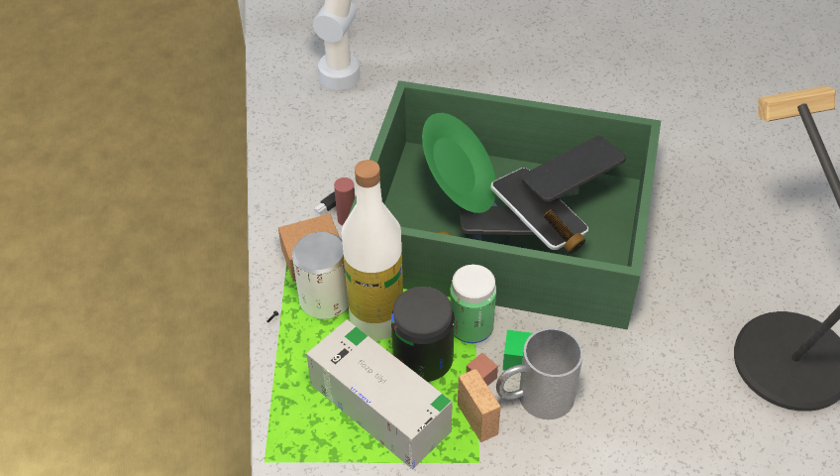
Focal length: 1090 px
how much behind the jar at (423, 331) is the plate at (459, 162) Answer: 22 cm
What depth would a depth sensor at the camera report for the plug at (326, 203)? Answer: 165 cm
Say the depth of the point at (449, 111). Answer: 167 cm
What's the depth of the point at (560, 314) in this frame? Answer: 152 cm
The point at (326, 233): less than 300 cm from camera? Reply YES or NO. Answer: YES
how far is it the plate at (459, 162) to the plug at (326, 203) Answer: 22 cm
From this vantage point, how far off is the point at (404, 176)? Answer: 170 cm
